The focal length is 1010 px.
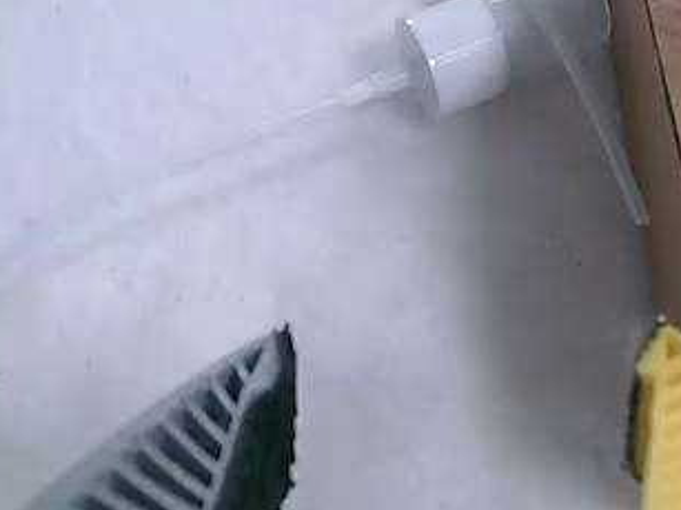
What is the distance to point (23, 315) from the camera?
0.575ft

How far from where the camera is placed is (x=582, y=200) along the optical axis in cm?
17.2

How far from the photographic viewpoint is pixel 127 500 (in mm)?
100

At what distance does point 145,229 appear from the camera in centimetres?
17.8

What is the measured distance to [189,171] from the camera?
7.14 inches

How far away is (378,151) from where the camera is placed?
0.179 m

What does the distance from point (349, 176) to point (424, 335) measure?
0.032m

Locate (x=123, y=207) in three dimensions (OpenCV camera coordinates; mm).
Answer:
(-39, -9, 180)

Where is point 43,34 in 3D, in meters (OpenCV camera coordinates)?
(-0.058, -0.043, 0.194)

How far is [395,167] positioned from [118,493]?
0.300ft

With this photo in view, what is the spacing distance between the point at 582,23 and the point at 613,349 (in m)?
0.055

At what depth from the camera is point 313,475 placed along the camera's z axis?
16.1 centimetres

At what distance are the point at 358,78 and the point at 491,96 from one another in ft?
0.086

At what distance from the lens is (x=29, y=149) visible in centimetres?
18.6

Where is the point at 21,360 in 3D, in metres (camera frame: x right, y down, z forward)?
(-0.054, 0.017, 0.173)

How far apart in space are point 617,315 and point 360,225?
0.045 meters

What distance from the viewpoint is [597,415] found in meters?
0.160
